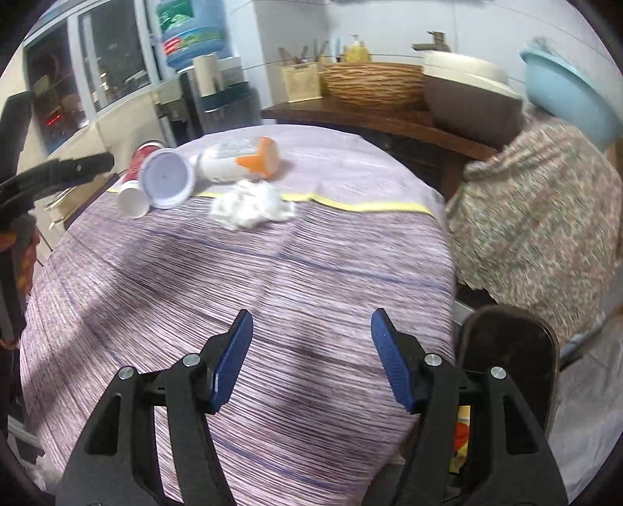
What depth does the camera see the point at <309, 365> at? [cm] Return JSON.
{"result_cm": 14.5}
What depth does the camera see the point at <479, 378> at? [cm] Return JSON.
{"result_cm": 6.4}
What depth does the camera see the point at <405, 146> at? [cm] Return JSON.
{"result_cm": 73.1}
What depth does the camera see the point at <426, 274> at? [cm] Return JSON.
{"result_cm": 18.1}
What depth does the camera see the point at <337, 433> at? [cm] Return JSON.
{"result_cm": 11.1}
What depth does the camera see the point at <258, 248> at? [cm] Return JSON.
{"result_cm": 22.7}
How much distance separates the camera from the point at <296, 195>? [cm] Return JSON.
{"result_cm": 27.7}
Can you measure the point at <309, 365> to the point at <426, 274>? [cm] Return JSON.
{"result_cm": 11.6}
